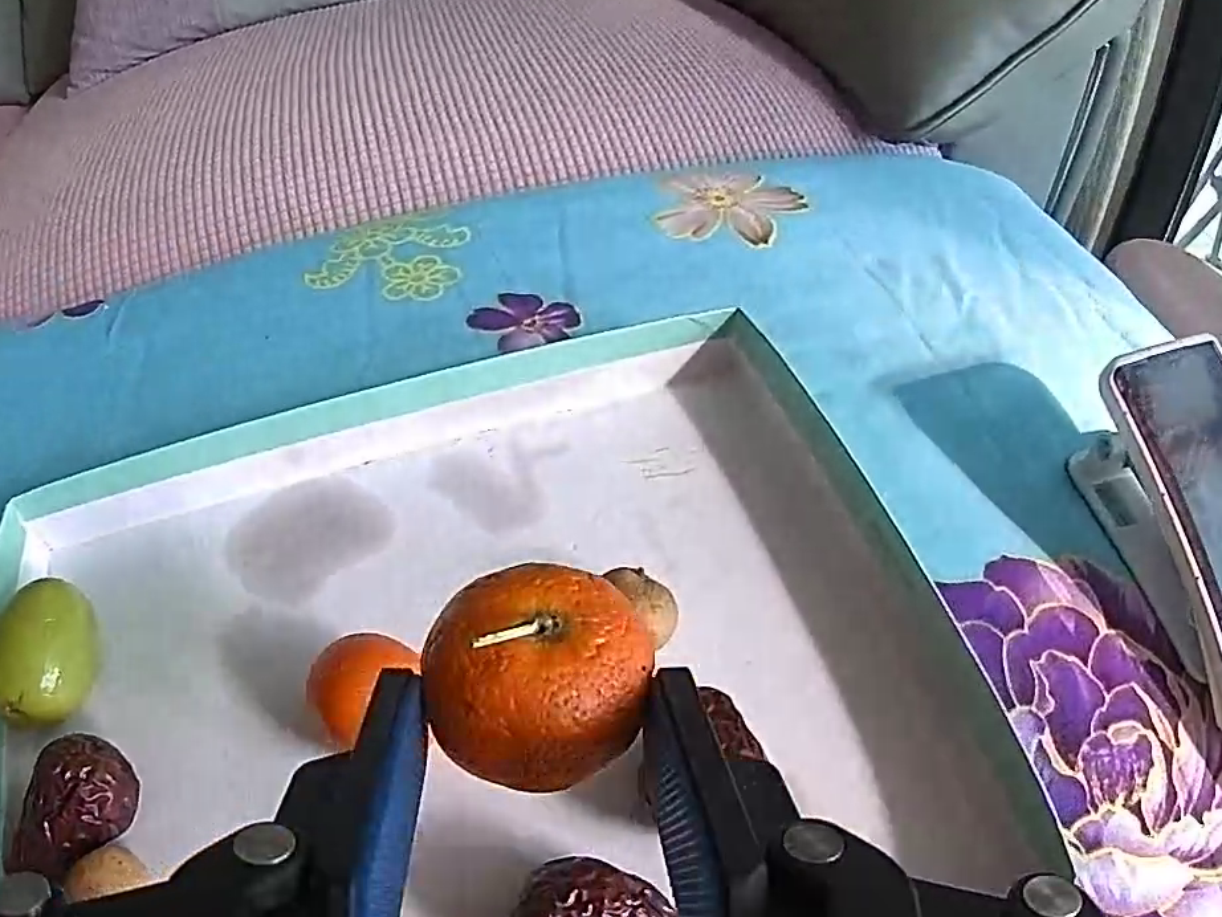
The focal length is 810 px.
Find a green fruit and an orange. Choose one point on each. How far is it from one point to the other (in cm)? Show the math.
Green fruit: pixel (40, 657), depth ≈ 21.7 cm
Orange: pixel (541, 663), depth ≈ 11.2 cm
Offset in the image plane ≈ 15.6 cm
Depth offset = 21.7 - 11.2 = 10.5 cm
Straight-line distance = √(offset in the image plane² + depth offset²) = √(15.6² + 10.5²) = 18.8 cm
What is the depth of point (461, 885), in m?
0.200
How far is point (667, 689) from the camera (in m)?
0.111
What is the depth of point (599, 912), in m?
0.166
